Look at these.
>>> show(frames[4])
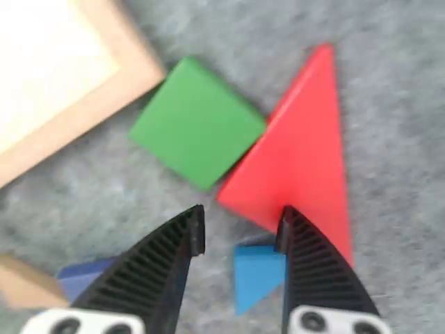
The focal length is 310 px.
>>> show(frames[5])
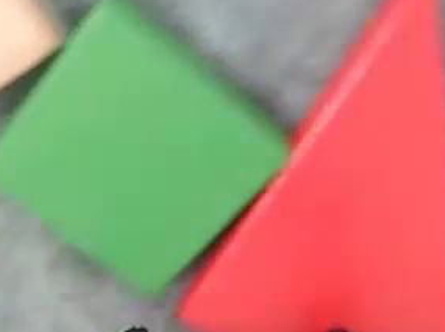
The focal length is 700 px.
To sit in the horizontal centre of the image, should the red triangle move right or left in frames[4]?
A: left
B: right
A
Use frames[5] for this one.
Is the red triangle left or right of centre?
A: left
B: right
B
